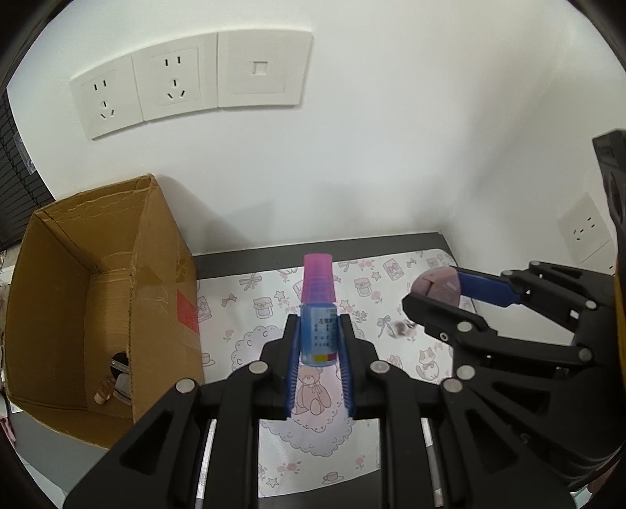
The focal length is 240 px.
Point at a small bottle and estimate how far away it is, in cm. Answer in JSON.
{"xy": [318, 311], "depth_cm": 11.8}
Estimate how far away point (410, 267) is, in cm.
46.2
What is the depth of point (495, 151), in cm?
27.8
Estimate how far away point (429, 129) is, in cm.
28.0
